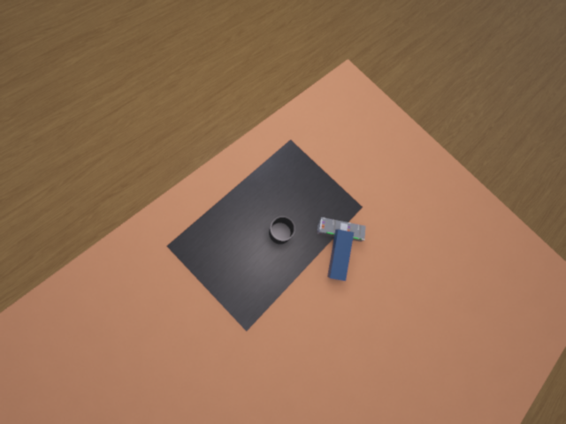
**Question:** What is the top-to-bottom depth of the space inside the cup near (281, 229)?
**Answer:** approximately 6 centimetres

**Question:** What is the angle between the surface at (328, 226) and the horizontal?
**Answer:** approximately 0°

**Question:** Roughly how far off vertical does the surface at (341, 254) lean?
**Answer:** approximately 77°

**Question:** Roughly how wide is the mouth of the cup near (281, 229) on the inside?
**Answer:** approximately 6 centimetres

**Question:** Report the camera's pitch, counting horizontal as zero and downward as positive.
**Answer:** approximately 72°

